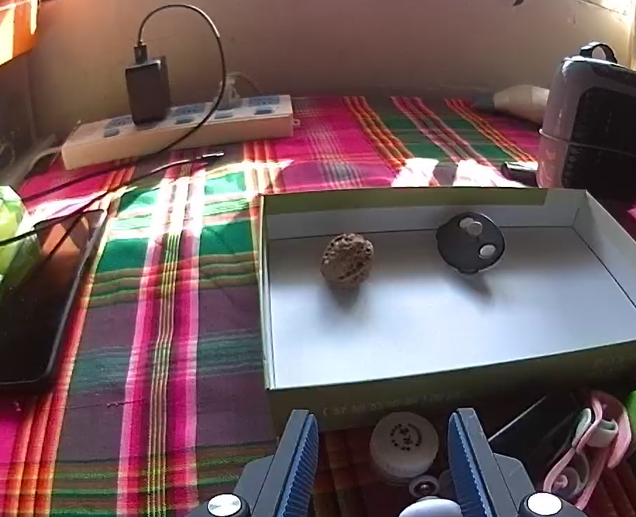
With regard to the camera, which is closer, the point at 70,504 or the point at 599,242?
the point at 70,504

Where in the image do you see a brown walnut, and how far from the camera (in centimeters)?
(347,259), 23.5 centimeters

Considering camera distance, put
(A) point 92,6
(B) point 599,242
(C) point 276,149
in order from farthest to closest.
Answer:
(A) point 92,6
(C) point 276,149
(B) point 599,242

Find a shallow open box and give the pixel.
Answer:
(622,269)

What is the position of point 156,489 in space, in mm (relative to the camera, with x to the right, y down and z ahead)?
(-72, 94, 157)

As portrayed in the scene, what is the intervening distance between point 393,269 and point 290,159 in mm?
177

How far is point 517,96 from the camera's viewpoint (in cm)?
49.8

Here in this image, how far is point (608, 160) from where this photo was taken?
0.296 metres

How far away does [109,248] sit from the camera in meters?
0.290

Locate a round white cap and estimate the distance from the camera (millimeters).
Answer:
(403, 444), 154 millimeters

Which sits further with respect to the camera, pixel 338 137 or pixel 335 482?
pixel 338 137

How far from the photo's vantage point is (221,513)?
71mm

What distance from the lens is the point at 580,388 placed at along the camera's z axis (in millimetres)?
182

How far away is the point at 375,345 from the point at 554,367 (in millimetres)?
89

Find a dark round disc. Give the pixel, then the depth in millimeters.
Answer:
[470, 243], 256 millimeters

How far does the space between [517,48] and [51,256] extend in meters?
0.642

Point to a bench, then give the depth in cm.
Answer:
[113,451], 17.0 cm

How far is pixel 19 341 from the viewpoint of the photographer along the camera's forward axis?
221mm

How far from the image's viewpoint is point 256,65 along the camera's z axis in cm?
53.9

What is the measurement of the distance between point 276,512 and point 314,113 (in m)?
0.478

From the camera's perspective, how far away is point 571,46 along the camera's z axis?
1.800 ft

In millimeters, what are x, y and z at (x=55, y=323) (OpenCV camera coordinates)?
(-163, 34, 230)
